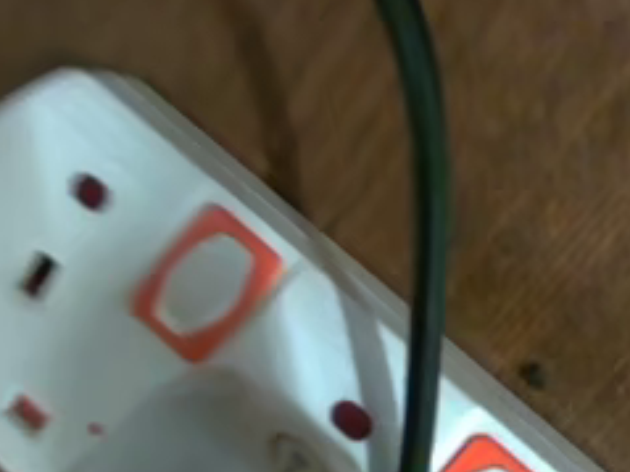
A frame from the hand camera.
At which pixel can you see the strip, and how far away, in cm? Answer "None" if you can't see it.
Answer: (3, 249), 14.1 cm
